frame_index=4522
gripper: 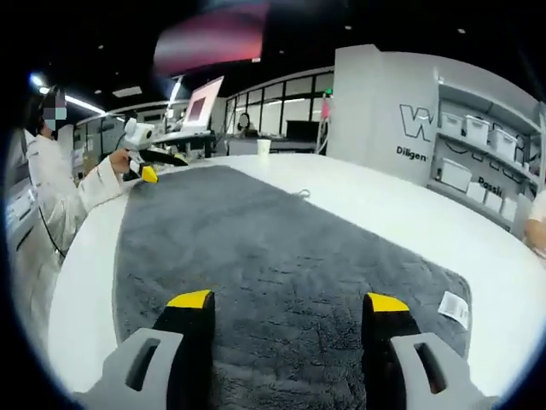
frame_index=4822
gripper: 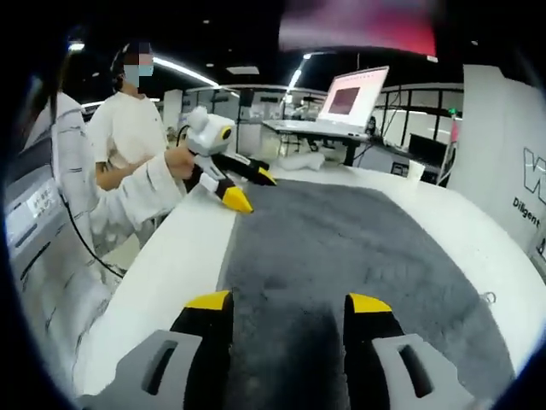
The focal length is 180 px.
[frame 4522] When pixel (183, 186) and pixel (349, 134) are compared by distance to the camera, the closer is pixel (183, 186).
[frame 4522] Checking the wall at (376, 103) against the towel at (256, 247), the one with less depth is the towel.
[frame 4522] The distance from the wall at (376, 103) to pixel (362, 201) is 2584 millimetres.
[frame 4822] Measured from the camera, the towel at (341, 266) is 186 millimetres away.
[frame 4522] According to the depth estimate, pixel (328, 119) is 2470 millimetres from the camera.
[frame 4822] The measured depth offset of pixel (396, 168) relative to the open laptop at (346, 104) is 1325 millimetres.
